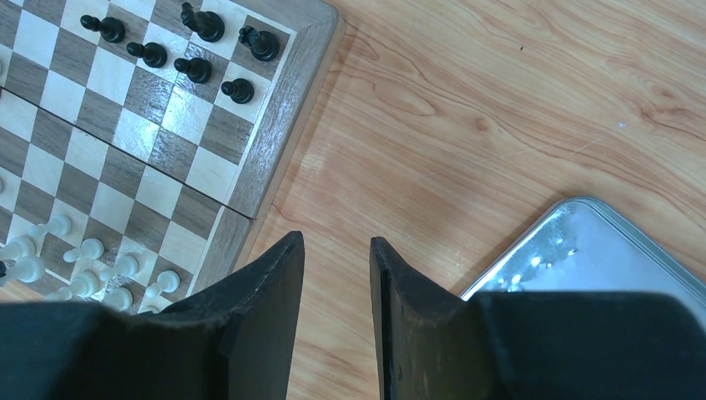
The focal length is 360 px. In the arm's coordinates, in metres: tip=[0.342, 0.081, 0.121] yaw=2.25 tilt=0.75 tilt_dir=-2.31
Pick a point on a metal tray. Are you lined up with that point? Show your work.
Metal tray: at (582, 250)
Where the gripper would land if lowered vertically: (363, 202)
Offset right in the image ≈ 0.144 m
Offset up in the image ≈ -0.028 m
Image right, in the arm's axes = (cos(yaw), sin(yaw)) = (cos(2.25), sin(2.25)) = (-0.628, 0.778)
Image up, in the arm's axes = (-sin(yaw), cos(yaw)) = (-0.778, -0.628)
Move = offset right * image right + offset up * image up = 0.144 * (-0.628, 0.778) + (-0.028) * (-0.778, -0.628) = (-0.069, 0.130) m
Goal = tip + move = (0.342, 0.081) + (-0.069, 0.130) = (0.273, 0.211) m
Length of the move = sqrt((-0.069)^2 + 0.130^2) = 0.147 m
Lined up (within 0.02 m)? 0.147 >= 0.02, so no
